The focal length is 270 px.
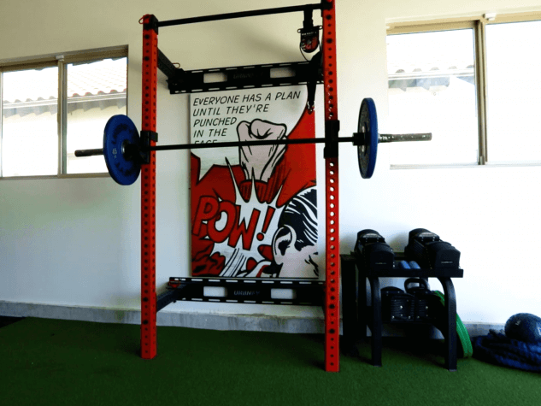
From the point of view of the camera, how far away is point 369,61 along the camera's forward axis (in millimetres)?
1794

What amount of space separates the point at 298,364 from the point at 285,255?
0.66m

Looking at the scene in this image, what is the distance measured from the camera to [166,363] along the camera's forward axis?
1.52 meters

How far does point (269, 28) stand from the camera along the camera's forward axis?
6.27 feet

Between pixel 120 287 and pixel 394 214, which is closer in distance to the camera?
pixel 394 214

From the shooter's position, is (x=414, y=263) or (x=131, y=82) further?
(x=131, y=82)

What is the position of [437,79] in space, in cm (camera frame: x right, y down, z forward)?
(116, -85, 181)

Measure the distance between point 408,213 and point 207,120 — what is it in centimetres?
153

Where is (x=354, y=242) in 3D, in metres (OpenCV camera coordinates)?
(0.58, 0.27, 1.82)

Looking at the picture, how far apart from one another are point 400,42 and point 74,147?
265 cm

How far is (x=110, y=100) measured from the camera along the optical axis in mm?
2261

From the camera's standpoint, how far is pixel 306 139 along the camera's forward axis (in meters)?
1.34

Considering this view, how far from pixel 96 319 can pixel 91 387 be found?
2.95ft

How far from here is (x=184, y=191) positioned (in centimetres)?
201

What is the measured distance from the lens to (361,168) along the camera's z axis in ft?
4.63

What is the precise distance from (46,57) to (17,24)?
0.33 m

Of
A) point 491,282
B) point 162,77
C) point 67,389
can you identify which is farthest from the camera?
point 162,77

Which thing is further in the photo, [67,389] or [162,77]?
[162,77]

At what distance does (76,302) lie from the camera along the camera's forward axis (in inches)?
86.4

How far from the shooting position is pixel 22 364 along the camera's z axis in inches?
62.1

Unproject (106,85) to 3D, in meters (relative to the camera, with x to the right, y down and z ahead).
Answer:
(-1.32, -0.95, 2.27)

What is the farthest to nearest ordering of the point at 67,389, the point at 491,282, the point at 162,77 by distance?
the point at 162,77 → the point at 491,282 → the point at 67,389

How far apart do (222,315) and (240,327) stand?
0.15 meters
